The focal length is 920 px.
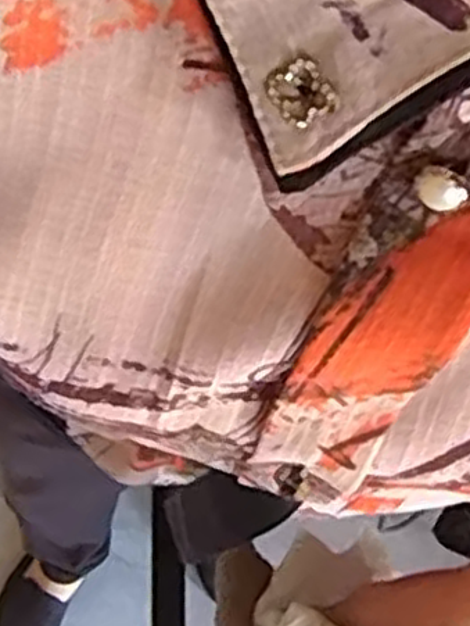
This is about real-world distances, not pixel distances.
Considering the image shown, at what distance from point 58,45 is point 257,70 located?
0.138 ft

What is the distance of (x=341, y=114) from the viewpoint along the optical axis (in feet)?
0.559

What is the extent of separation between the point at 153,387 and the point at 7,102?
0.257 feet

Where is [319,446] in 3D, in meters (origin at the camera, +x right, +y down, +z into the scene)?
(0.022, 0.035, 0.239)

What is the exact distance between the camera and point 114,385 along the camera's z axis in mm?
233

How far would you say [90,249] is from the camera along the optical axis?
212 mm

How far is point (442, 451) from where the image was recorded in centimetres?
24.0

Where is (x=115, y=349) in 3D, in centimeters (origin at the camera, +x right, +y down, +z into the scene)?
(-3.0, 0.9, 22.7)

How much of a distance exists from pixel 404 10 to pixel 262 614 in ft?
1.355

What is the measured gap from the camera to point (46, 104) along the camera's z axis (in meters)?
0.194

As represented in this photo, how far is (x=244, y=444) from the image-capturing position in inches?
9.62

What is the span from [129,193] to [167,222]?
0.011 meters

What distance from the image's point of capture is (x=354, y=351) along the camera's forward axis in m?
0.209

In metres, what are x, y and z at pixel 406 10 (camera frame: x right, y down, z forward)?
(0.028, -0.050, 0.155)

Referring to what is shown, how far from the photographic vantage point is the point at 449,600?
443 mm

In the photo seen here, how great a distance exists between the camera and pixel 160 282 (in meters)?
0.217

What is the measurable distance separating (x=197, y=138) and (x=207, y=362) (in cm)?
5.6
